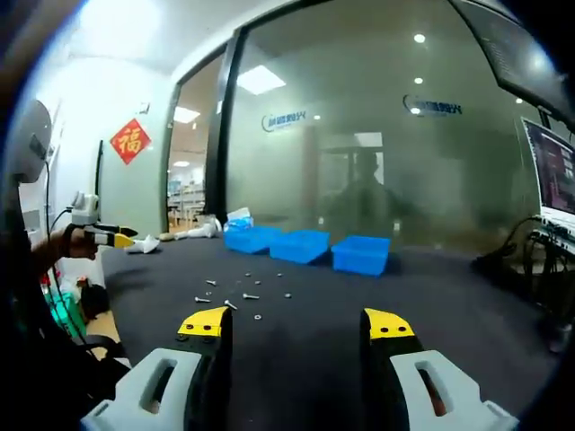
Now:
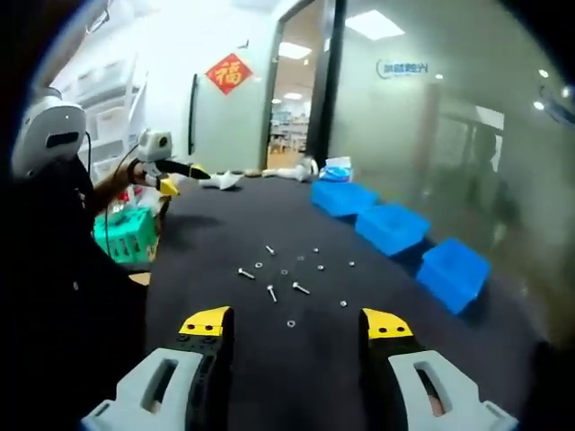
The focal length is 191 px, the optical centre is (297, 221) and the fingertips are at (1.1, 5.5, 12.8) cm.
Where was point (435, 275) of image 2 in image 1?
[346, 256]
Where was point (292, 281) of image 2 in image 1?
[242, 294]
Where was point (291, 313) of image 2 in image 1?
[253, 311]
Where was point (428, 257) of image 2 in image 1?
[335, 248]
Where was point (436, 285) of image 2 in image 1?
[351, 264]
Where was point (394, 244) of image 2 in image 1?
[307, 254]
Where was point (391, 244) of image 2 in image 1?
[305, 255]
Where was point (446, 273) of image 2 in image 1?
[354, 251]
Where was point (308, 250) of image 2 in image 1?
[242, 276]
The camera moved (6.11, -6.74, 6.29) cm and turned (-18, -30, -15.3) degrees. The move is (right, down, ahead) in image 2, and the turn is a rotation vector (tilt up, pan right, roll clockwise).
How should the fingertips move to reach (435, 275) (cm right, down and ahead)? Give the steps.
Same point in image 1: (346, 256)
Lens distortion: too large to triangulate
Depth by eye ≈ 24.1 cm
Right of the camera ≈ 22.4 cm
Down from the camera ≈ 8.7 cm
Offset = (right, down, depth) - fingertips = (22.4, 8.7, 24.1) - (1.1, 5.5, 12.8) = (21.3, 3.2, 11.3) cm
If I closed now, would that point be between the fingertips? no
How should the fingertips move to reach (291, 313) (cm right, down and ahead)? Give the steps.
Same point in image 1: (253, 311)
Lens distortion: small
Corrected for the turn = (253, 311) rotated by (18, 30, 15.3) degrees = (342, 244)
Shift in y = 244 - 313 = -69 px
Pixels from centre = 244 - 221 = 23 px
Depth = (focal length * move down - pixels from centre * move ahead) / shift = (191 * (-6.74) - 23 * 6.29) / (-69) = (-1287.34 - 144.67) / (-69) = -1432.01 / (-69) = 20.8 cm
Right of the camera ≈ -0.7 cm
Down from the camera ≈ 10.9 cm
Offset = (right, down, depth) - fingertips = (-0.7, 10.9, 20.8) - (1.1, 5.5, 12.8) = (-1.8, 5.4, 8.0) cm
If I closed now, would that point be between the fingertips? no
